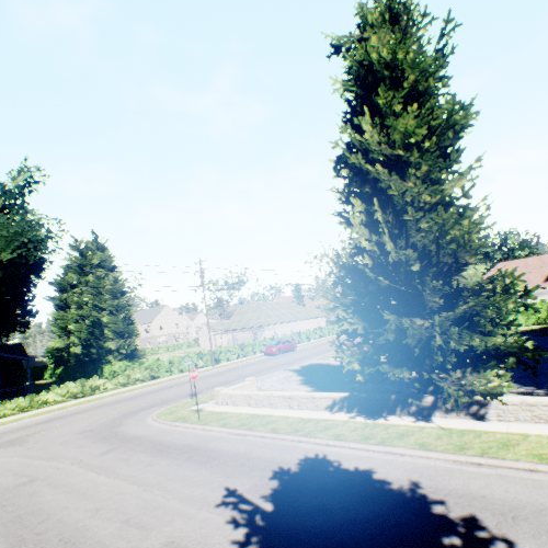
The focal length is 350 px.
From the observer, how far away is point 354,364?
12115 millimetres

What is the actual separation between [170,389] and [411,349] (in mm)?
20315

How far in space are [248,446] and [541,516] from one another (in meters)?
8.14

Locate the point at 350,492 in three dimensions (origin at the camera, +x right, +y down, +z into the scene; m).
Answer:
(1.74, 5.02, 7.65)

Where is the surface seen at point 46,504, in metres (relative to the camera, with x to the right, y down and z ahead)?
(-6.27, 6.37, 9.14)

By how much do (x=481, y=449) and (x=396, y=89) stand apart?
38.8 feet

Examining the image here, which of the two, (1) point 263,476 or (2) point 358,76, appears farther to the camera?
(2) point 358,76

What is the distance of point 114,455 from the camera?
1251 centimetres

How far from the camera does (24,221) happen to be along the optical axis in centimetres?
2367

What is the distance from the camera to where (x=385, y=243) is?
41.2 ft

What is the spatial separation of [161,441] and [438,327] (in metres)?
11.2

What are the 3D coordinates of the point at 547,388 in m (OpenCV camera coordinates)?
(10.70, 4.53, 13.45)

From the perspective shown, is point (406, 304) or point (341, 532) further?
point (406, 304)

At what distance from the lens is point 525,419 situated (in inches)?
397

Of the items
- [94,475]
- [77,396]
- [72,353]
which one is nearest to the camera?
[94,475]

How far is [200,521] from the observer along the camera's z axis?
729 centimetres

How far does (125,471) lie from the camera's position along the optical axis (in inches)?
423

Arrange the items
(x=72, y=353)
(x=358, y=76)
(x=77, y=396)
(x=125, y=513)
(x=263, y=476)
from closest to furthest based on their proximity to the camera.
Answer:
(x=125, y=513)
(x=263, y=476)
(x=358, y=76)
(x=77, y=396)
(x=72, y=353)

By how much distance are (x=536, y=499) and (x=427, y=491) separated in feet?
6.41

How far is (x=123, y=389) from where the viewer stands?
29.0 m

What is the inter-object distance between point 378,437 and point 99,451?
10709mm

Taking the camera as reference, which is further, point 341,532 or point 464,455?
point 464,455

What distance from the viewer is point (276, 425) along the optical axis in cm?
1310
